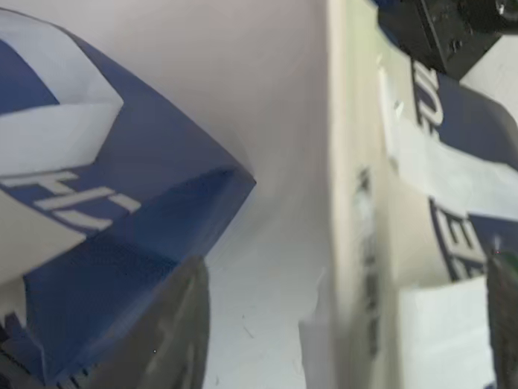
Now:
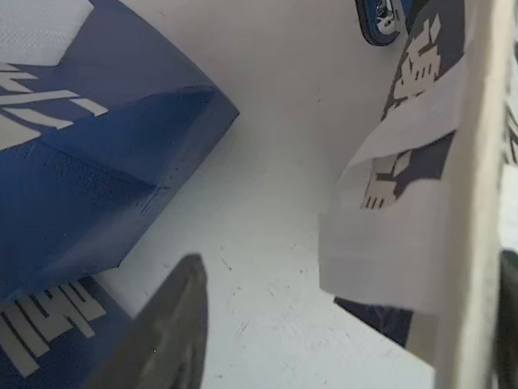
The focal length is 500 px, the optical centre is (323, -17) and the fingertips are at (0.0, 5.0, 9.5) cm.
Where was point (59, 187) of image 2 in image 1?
[97, 273]
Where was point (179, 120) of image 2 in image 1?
[203, 198]
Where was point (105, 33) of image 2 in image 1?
[134, 121]
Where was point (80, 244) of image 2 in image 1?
[114, 323]
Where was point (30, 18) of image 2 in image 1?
[73, 124]
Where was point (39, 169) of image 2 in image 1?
[81, 263]
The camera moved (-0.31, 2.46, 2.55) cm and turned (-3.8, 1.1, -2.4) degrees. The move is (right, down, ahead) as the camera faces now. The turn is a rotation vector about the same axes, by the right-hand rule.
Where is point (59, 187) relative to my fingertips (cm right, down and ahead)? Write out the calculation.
Same point in image 1: (97, 273)
Lens distortion: small, but non-square pixels can throw off triangulation
Estimated depth ≈ 18.7 cm
Right of the camera ≈ -10.0 cm
Down from the camera ≈ 7.2 cm
Offset = (right, down, depth) - fingertips = (-10.0, 7.2, 18.7) - (0.0, 5.0, 9.5) = (-10.0, 2.2, 9.2) cm
Would the fingertips close on that exact spot? no
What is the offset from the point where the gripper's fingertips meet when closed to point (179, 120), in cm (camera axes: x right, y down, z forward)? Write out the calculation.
Same point in image 1: (203, 198)
Lens distortion: small, but non-square pixels can throw off triangulation
Estimated depth ≈ 24.8 cm
Right of the camera ≈ -7.2 cm
Down from the camera ≈ 6.4 cm
Offset = (right, down, depth) - fingertips = (-7.2, 6.4, 24.8) - (0.0, 5.0, 9.5) = (-7.2, 1.4, 15.3) cm
Would the fingertips close on that exact spot? no
